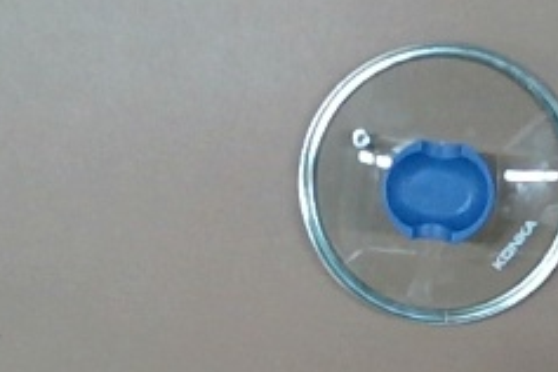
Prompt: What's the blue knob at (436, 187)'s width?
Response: ~6.2 centimeters

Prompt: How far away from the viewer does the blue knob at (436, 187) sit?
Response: ~50.9 centimeters

